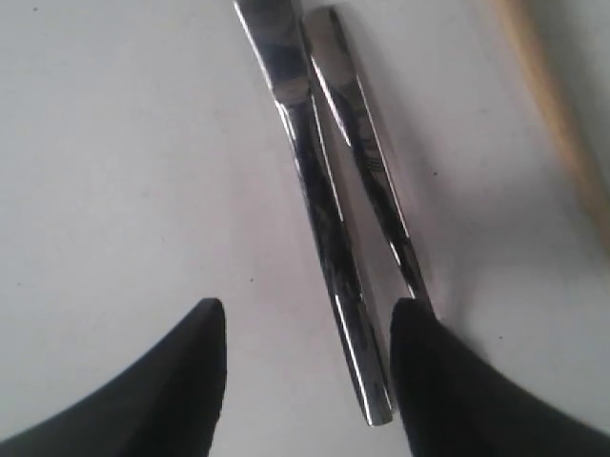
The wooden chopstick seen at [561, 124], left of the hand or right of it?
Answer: right
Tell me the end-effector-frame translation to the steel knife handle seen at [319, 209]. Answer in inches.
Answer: right: 0.1 in, up: 0.9 in, forward: 1.0 in
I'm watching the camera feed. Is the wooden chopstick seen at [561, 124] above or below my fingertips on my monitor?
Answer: above
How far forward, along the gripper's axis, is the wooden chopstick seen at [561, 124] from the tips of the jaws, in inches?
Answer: around 1.2 in
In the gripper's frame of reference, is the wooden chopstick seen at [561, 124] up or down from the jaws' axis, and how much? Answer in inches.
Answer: up: 1.9 in
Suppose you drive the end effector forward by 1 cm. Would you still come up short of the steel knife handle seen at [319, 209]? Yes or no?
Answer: yes
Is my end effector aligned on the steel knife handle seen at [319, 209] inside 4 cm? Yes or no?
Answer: yes
